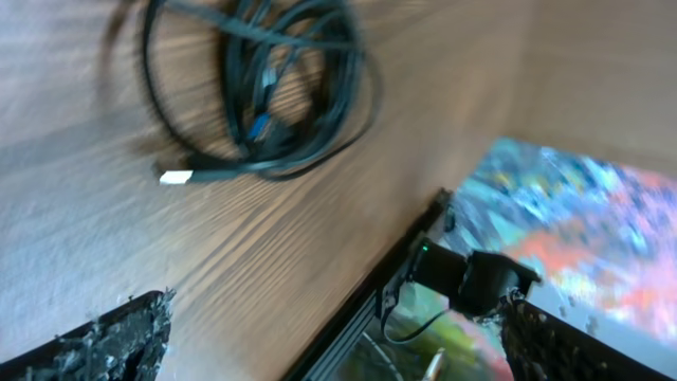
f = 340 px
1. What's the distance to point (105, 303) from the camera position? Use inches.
6.6 in
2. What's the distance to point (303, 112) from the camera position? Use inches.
9.5 in
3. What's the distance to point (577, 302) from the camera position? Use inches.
15.0 in
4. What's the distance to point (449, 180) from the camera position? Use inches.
23.8 in
